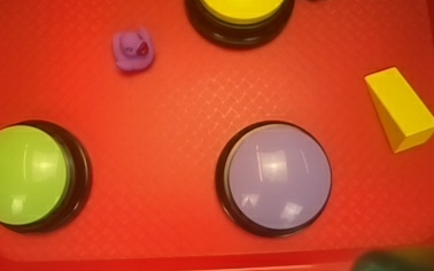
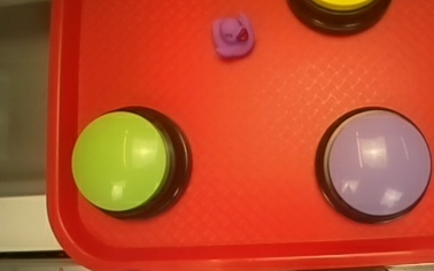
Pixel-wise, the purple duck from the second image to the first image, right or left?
Left

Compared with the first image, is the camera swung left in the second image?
Yes

